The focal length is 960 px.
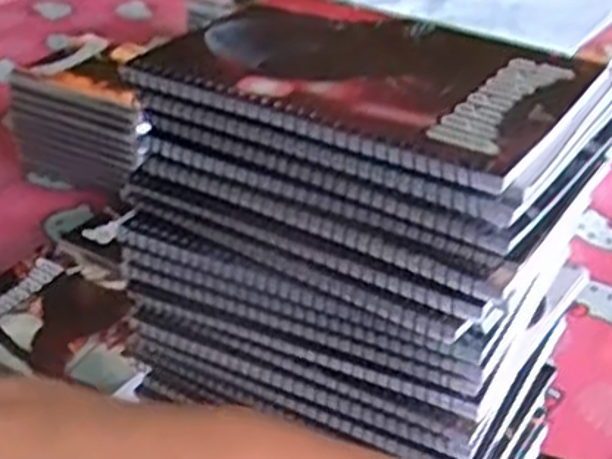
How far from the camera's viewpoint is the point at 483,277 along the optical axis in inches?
15.87

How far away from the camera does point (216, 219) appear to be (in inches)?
18.27

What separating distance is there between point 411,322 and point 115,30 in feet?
4.402

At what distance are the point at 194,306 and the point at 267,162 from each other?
0.327 ft

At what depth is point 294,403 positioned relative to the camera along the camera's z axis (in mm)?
491

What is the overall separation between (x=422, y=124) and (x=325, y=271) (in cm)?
8.0

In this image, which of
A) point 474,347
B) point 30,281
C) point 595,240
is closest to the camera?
point 474,347

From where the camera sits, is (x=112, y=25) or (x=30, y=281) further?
(x=112, y=25)

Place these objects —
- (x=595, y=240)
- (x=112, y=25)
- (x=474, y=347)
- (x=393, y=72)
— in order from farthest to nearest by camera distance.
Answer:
(x=112, y=25)
(x=595, y=240)
(x=393, y=72)
(x=474, y=347)

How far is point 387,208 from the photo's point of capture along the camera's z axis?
41.1cm

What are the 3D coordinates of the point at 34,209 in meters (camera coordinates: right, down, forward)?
(-0.315, -0.023, 1.115)

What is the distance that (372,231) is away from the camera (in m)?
0.423

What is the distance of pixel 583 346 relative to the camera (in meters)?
0.948

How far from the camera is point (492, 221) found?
385 mm

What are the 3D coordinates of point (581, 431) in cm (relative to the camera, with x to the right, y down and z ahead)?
(24.9, 18.3, 86.2)

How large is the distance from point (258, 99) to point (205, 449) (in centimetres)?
18.5

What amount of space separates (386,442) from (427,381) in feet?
0.148

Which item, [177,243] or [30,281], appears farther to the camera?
[30,281]

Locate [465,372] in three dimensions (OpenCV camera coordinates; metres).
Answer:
(0.071, 0.064, 0.428)

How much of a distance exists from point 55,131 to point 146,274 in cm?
69.3

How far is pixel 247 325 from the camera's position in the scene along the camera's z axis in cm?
48.3

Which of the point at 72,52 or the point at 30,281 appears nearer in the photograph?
the point at 30,281

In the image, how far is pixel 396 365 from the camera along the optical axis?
1.466 ft
